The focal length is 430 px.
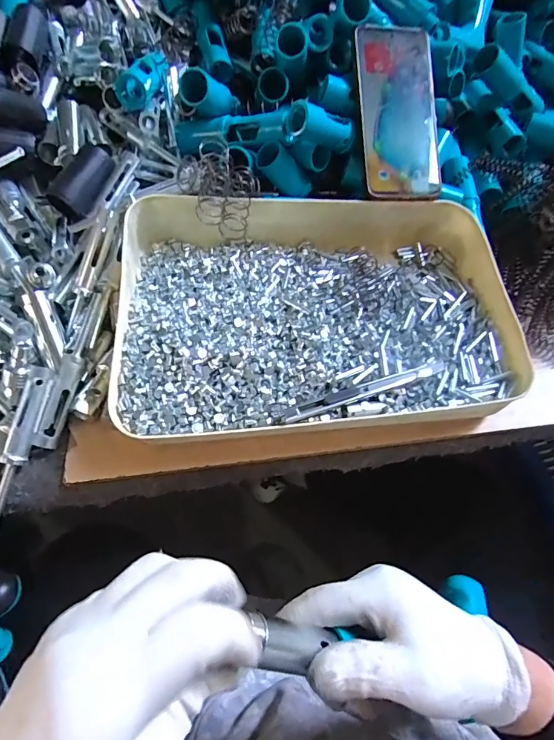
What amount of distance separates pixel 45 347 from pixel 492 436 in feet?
1.265

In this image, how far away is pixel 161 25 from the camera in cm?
51.0

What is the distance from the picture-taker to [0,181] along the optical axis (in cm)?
41.6

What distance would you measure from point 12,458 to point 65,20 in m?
0.493

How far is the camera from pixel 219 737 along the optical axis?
0.379 meters

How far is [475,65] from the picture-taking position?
1.466 ft

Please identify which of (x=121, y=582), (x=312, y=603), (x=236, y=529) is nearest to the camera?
(x=121, y=582)

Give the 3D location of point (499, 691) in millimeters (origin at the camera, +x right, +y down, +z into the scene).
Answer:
(120, 173, 232)

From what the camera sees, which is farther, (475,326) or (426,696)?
(475,326)

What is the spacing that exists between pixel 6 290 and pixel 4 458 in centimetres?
15.1

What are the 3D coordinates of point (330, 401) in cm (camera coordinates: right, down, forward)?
(4.0, 2.4, 32.2)

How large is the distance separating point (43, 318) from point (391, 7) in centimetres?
45.8

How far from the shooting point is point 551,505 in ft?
1.770

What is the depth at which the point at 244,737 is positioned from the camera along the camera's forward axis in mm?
372

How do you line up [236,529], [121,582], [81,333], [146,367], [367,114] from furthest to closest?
1. [236,529]
2. [367,114]
3. [81,333]
4. [146,367]
5. [121,582]

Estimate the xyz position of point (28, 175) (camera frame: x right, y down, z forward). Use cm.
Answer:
(-24.5, -19.2, 42.5)

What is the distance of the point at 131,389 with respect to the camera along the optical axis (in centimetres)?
32.2

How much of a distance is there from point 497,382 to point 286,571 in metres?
0.642

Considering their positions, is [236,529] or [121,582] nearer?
[121,582]

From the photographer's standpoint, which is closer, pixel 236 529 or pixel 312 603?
pixel 312 603

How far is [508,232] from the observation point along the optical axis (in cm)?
44.1

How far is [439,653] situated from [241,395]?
7.76 inches

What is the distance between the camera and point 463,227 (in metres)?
0.422
